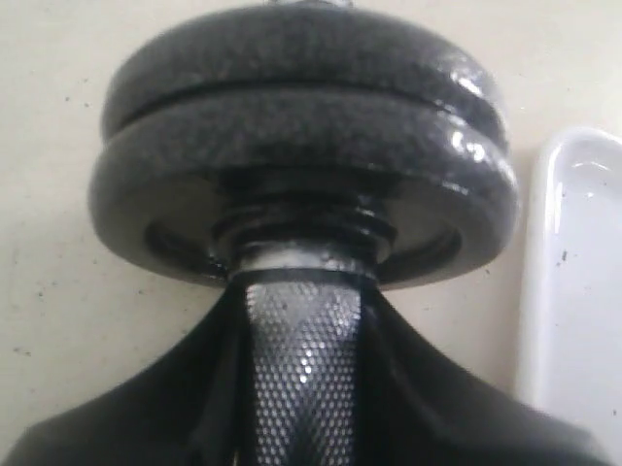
Along the camera's viewing axis, the spot at pixel 305,331 is 0.089 m out.
The spot at pixel 23,149 appears at a camera distance of 0.163 m.
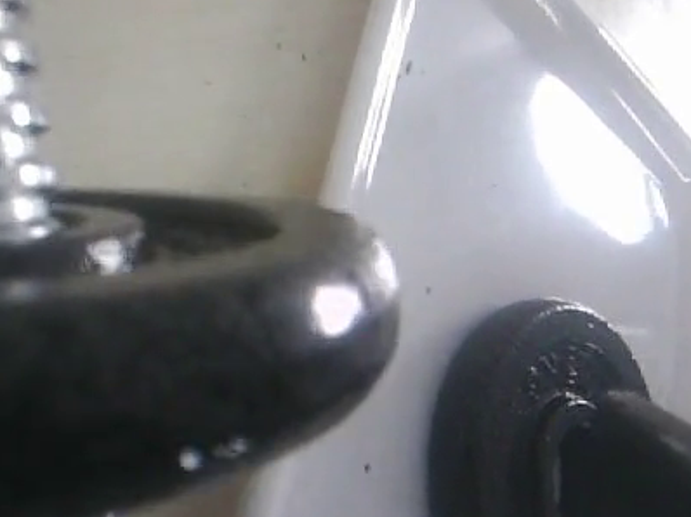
Along the camera's viewing axis, the tray seen at 448,144 is 0.232 m out.
The spot at pixel 247,490 appears at a camera distance of 0.170 m.
